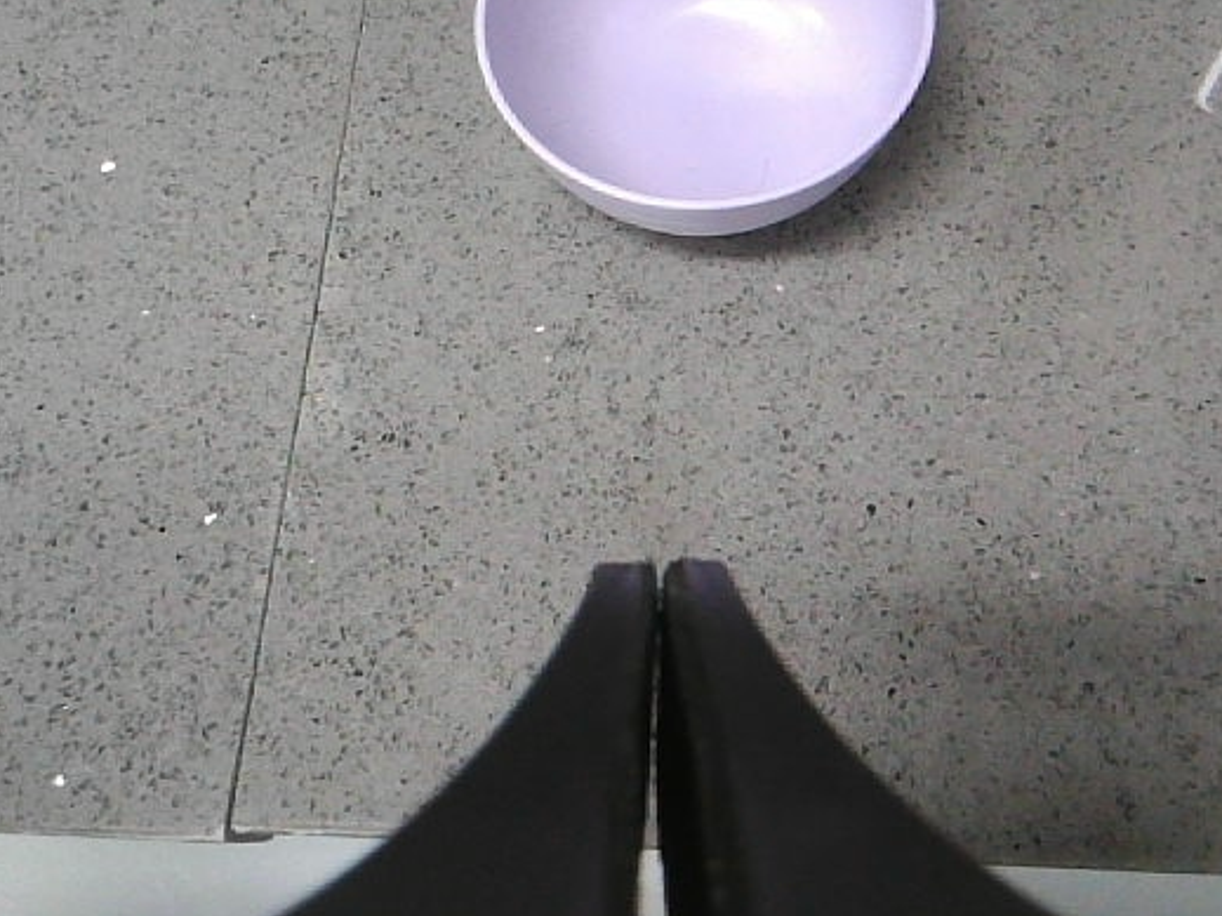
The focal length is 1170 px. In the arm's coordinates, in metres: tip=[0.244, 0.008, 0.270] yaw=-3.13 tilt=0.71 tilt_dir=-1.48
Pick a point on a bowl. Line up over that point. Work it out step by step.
Bowl: at (707, 5)
Going straight down, the gripper lands at: (703, 722)
Offset right in the image ≈ 0.001 m
Offset up in the image ≈ 0.229 m
Image right, in the arm's axes = (cos(yaw), sin(yaw)) = (cos(-3.13), sin(-3.13)) = (-1.000, -0.012)
Image up, in the arm's axes = (-sin(yaw), cos(yaw)) = (0.012, -1.000)
Move = offset right · image right + offset up · image up = 0.001 · (-1.000, -0.012) + 0.229 · (0.012, -1.000) = (0.002, -0.229) m
Target = tip + move = (0.244, 0.008) + (0.002, -0.229) = (0.246, -0.221) m
Length of the move = √(0.002² + (-0.229)²) = 0.229 m
Lined up to begin with (within 0.02 m)? 0.229 ≥ 0.02, so no
